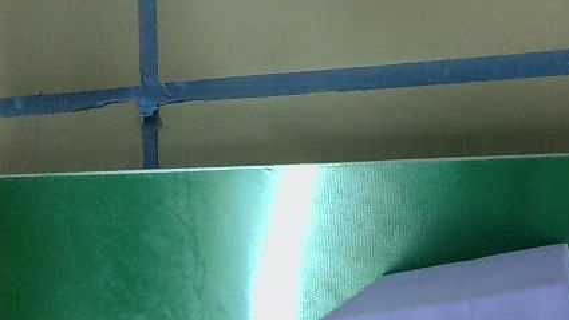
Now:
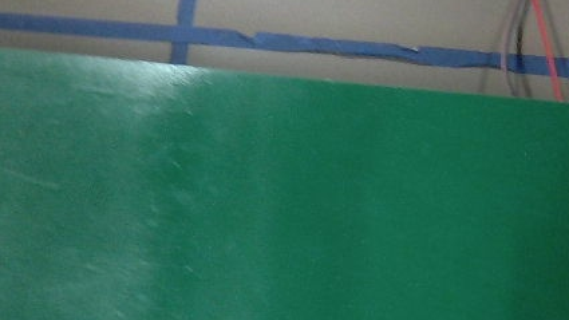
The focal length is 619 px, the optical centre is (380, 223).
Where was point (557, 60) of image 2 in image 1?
out of view
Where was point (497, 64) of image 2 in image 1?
out of view
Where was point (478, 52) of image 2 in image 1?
out of view
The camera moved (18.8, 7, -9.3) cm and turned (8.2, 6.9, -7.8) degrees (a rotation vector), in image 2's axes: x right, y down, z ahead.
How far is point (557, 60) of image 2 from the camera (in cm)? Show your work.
In image 1: out of view, so can't triangulate
Depth by eye ≈ 31.9 cm
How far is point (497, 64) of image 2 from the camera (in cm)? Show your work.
In image 1: out of view, so can't triangulate
Depth by eye ≈ 32.4 cm
